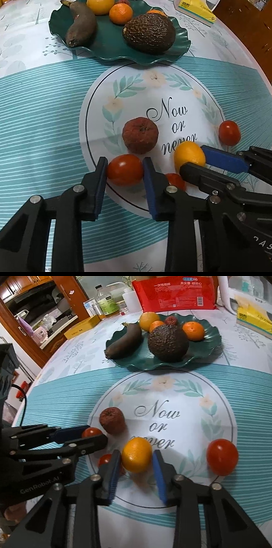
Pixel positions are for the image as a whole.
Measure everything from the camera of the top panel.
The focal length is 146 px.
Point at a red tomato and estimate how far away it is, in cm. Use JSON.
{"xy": [124, 174], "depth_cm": 10.7}
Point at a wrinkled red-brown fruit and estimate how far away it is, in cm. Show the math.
Location: (140, 135)
Endpoints: (123, 142), (158, 128)
Apparent span = sqrt((158 - 123)^2 + (142 - 128)^2) = 38 px
Real span ≈ 3.2 cm
Distance = focal length * real span / apparent span = 146 * 3.2 / 38 = 12.3 cm
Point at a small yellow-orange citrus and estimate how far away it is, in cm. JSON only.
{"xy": [187, 154], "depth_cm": 12.5}
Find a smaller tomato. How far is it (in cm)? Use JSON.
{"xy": [174, 181], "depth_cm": 11.4}
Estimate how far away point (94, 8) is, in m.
0.193
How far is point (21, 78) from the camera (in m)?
0.144
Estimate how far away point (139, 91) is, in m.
0.168
